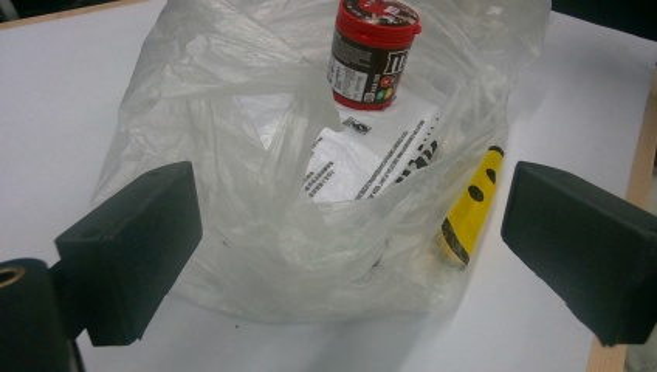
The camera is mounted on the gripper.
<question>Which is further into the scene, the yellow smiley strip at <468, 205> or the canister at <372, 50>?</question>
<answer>I'd go with the canister.</answer>
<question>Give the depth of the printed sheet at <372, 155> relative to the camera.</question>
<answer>The depth is 25.8cm.</answer>
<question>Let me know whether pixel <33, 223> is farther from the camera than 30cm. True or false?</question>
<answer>false</answer>
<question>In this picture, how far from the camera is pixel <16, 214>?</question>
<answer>Close to 18.4cm.</answer>
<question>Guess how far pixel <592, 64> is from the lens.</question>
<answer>Its depth is about 43.7cm.</answer>
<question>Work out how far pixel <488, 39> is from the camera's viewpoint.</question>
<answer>Close to 33.6cm.</answer>
